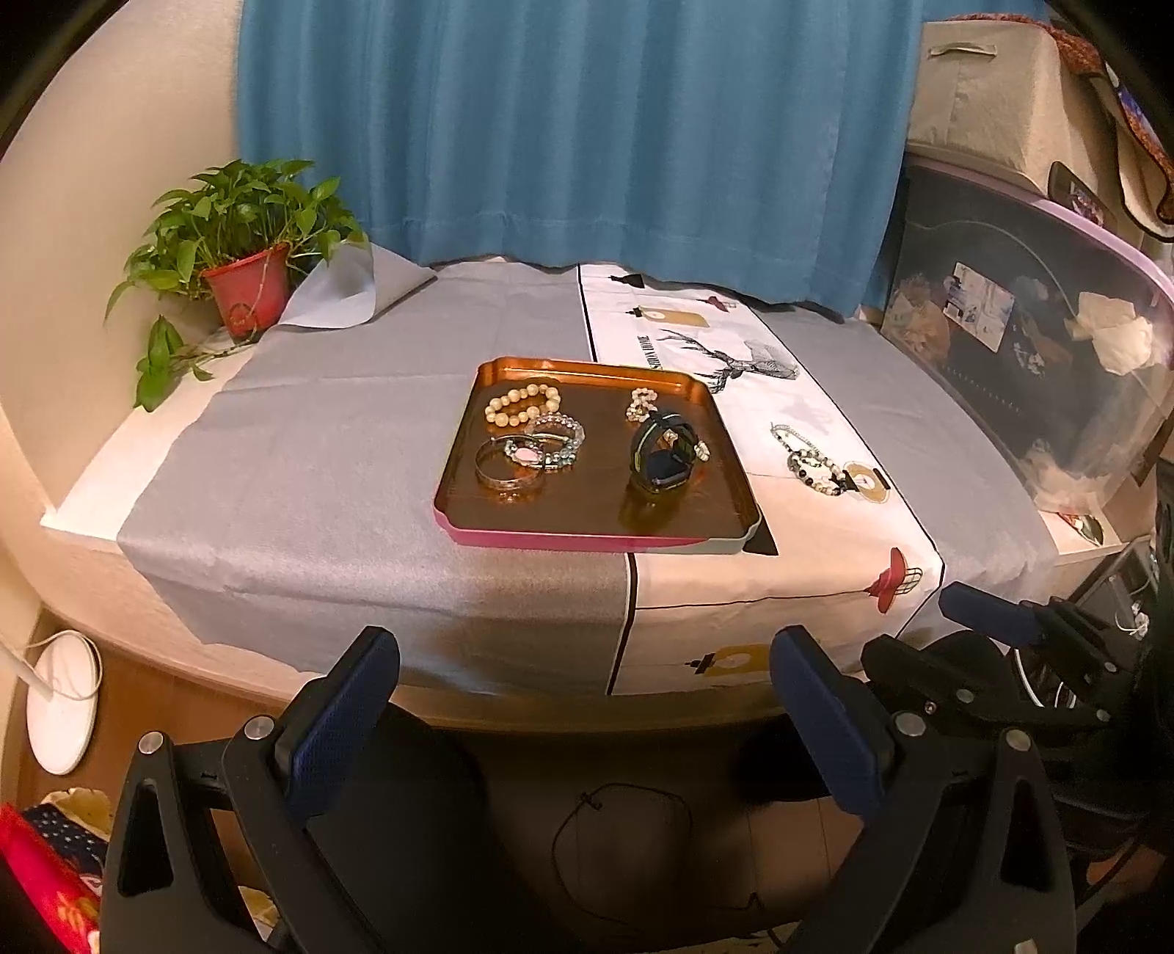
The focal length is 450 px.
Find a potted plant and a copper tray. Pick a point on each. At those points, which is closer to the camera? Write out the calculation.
Potted plant: pixel (283, 227), depth ≈ 49.5 cm
Copper tray: pixel (585, 505), depth ≈ 35.9 cm
Depths: 35.9 < 49.5
Closer: copper tray
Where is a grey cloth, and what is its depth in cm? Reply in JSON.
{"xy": [287, 528], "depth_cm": 31.2}
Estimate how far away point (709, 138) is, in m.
0.553
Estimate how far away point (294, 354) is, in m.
0.517
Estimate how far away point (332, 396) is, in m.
0.446
